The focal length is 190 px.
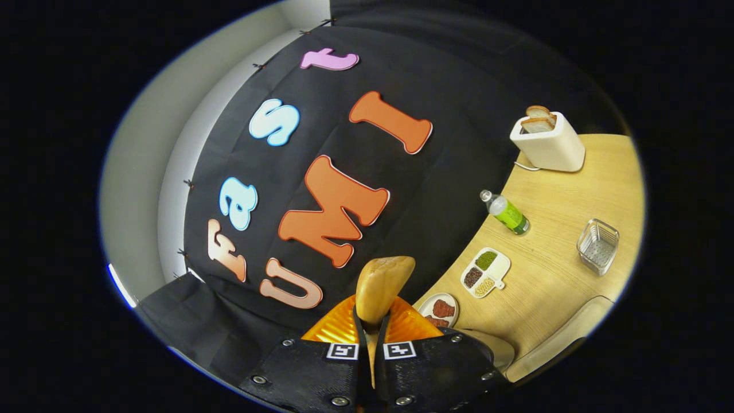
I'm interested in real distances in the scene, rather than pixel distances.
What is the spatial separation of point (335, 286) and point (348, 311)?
2.296 feet

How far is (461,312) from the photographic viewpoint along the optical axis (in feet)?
1.510

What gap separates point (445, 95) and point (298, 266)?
3.266ft

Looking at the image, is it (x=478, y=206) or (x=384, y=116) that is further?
(x=478, y=206)

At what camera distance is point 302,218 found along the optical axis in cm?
65.3

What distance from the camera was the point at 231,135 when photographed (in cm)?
59.4

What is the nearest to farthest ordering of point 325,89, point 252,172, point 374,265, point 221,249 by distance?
point 374,265 → point 325,89 → point 252,172 → point 221,249

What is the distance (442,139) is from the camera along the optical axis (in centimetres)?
58.6

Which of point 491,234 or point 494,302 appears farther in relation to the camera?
point 491,234

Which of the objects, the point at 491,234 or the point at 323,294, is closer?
the point at 491,234

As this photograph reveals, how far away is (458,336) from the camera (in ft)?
0.202

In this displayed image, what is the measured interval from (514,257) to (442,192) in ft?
1.201

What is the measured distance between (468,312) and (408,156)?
0.632 m

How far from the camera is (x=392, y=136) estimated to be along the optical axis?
1.937ft

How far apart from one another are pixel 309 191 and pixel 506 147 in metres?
0.835

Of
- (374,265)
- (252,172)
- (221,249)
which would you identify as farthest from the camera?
(221,249)

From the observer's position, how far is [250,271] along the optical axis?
0.726 m

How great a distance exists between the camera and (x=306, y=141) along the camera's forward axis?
1.957 ft

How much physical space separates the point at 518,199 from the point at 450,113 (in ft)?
1.456

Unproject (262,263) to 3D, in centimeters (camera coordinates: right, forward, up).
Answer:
(-48.0, 71.1, -27.4)

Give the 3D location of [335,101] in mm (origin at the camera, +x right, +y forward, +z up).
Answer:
(-121, 562, 456)

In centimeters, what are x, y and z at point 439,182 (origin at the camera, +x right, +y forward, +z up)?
(26.1, 62.4, 11.4)

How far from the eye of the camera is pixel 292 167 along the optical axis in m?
0.618
